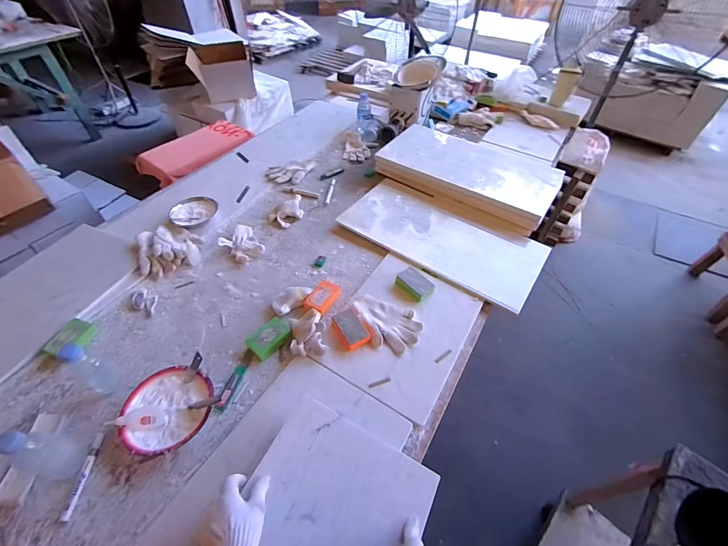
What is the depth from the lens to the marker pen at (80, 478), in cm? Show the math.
Edges: (102, 432), (62, 522)
Real size across the line of sight ≈ 18.5 cm
Apparent size = √((102 - 62)² + (522 - 432)²) = 98 px
Focal length ≈ 340 px
Depth = focal length × real size / apparent size = 340 × 18.5 / 98 = 64.2 cm
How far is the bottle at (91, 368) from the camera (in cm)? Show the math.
Edges: (64, 345), (115, 390)
Real size across the line of sight ≈ 14.0 cm
Apparent size = √((115 - 64)² + (390 - 345)²) = 68 px
Depth = focal length × real size / apparent size = 340 × 14.0 / 68 = 70.0 cm
